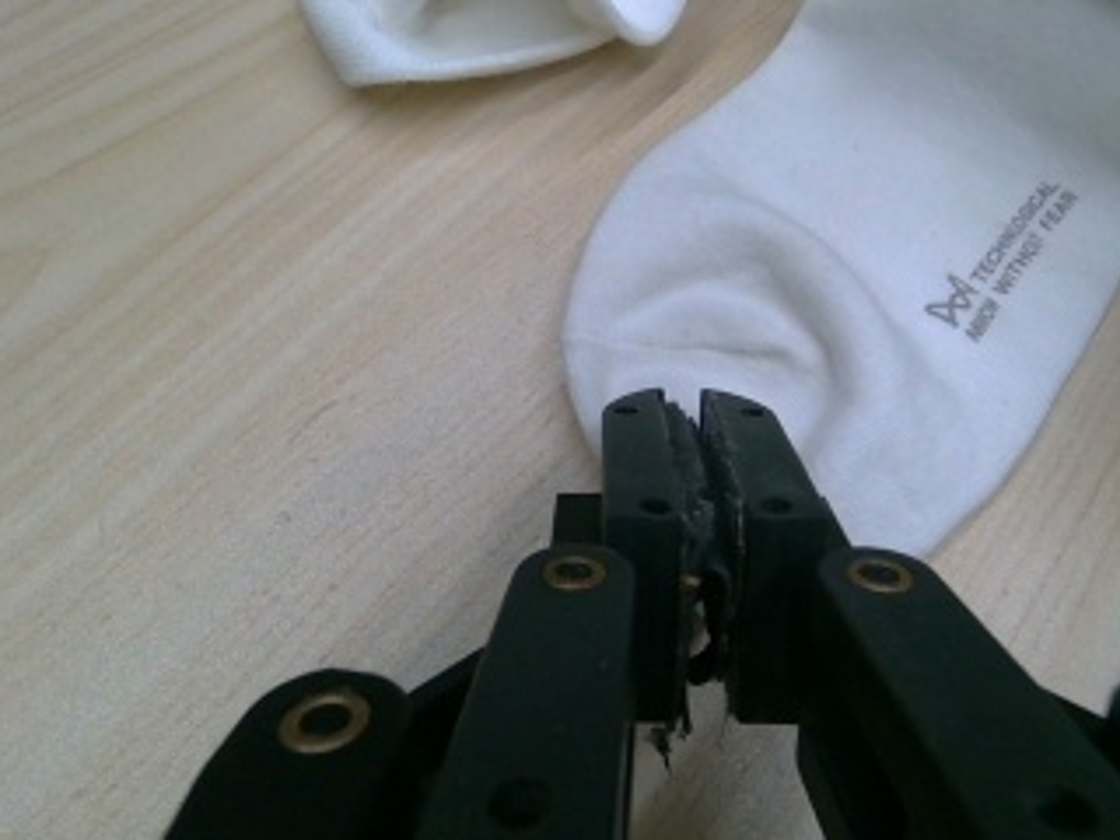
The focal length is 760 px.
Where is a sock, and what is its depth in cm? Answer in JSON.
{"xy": [859, 253], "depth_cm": 13.4}
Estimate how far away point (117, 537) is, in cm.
10.9
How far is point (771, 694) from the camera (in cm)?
7.5
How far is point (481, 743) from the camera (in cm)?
5.1
